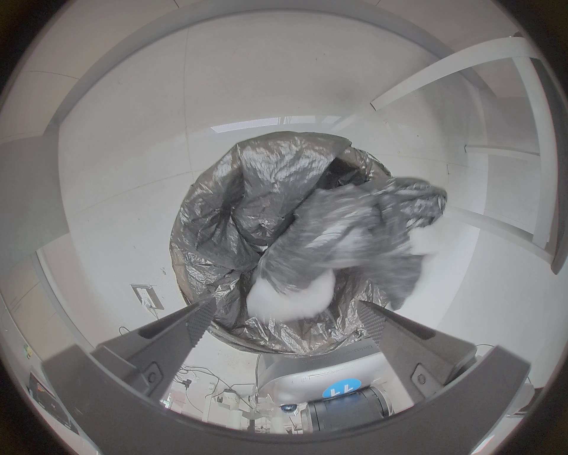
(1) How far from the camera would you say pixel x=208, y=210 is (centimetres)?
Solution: 10.0 centimetres.
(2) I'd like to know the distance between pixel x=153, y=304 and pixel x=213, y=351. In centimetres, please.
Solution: 33.4 centimetres.
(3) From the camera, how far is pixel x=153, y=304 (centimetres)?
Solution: 43.4 centimetres.
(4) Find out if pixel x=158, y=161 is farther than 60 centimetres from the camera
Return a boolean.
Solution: False
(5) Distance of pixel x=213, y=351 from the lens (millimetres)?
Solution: 532 millimetres.
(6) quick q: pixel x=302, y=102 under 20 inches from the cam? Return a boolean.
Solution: True
